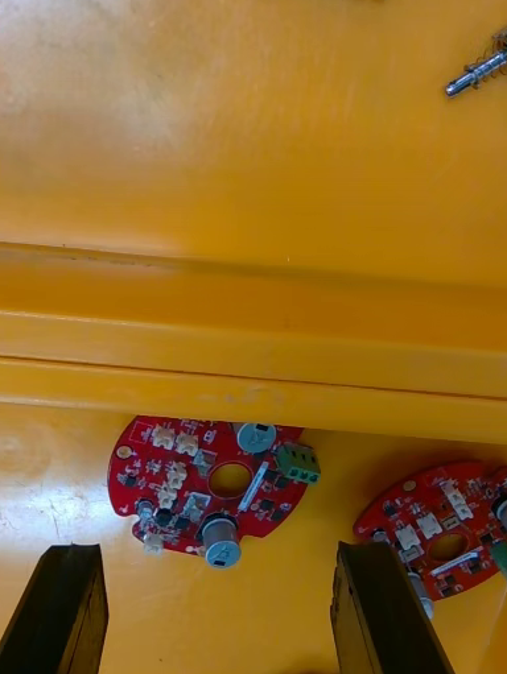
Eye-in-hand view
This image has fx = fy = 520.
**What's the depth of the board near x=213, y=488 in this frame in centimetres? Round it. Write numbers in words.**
Twenty-four centimetres.

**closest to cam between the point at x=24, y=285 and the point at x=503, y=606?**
The point at x=24, y=285.

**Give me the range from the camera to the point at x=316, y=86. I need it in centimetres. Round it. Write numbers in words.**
Nineteen centimetres.

